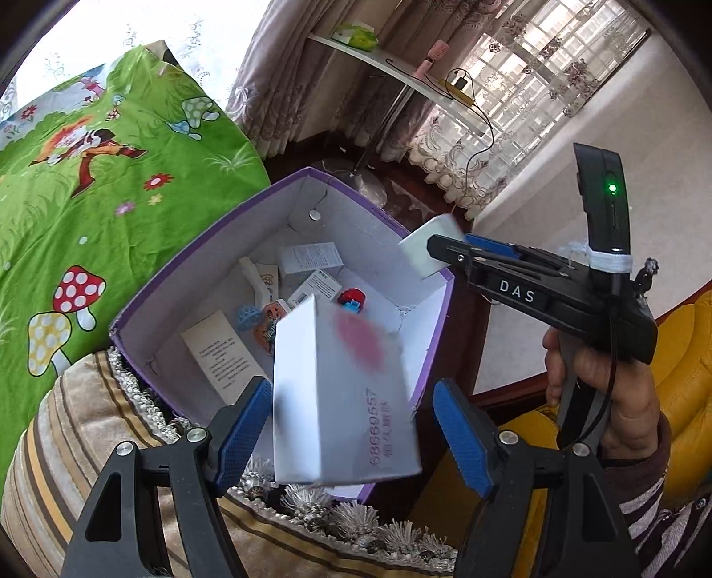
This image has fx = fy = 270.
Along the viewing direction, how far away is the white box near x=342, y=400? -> 10.2 centimetres
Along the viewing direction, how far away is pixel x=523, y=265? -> 13.2 centimetres
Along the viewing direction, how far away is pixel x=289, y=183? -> 30.2 centimetres
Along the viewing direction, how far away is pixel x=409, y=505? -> 73.3 centimetres
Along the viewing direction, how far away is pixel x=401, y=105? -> 91.6 centimetres
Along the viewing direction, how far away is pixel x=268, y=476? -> 14.3 centimetres
